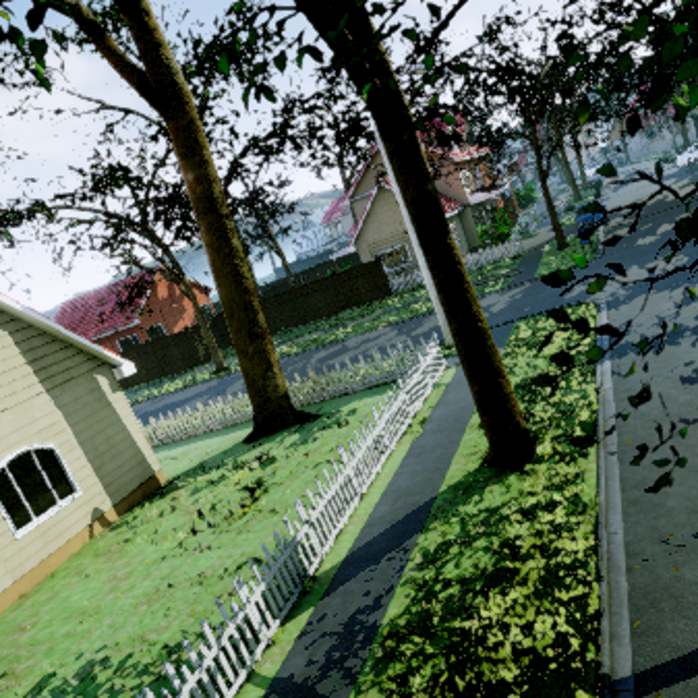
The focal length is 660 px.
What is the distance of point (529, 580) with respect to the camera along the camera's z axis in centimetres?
801

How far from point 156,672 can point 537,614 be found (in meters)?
5.41

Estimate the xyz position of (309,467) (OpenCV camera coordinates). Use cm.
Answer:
(-85, 278, 1521)

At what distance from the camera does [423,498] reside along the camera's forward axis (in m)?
11.5

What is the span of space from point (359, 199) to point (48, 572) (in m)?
37.5

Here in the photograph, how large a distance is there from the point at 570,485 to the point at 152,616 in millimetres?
7124

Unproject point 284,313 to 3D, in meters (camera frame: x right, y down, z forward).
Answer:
(-3.88, -2.02, 42.79)

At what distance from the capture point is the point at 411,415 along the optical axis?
15892mm

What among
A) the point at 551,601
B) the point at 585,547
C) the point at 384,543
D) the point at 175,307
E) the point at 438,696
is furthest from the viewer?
the point at 175,307

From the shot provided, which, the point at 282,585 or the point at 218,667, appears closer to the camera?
the point at 218,667

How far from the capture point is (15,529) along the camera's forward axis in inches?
571

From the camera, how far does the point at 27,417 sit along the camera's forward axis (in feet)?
51.3

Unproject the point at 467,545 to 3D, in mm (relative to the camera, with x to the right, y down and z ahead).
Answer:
(1755, 2921, 9424)

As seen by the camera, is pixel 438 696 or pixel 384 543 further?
pixel 384 543

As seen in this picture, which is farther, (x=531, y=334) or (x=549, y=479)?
(x=531, y=334)

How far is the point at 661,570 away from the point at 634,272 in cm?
1756

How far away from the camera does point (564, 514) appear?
30.6 ft

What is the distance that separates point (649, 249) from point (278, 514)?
19720 millimetres

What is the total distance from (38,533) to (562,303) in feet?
55.7

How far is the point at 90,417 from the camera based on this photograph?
17.2 metres

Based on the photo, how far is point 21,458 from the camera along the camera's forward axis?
15.2m

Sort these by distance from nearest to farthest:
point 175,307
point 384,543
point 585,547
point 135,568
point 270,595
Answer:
point 585,547 < point 270,595 < point 384,543 < point 135,568 < point 175,307

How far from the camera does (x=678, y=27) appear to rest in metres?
4.07
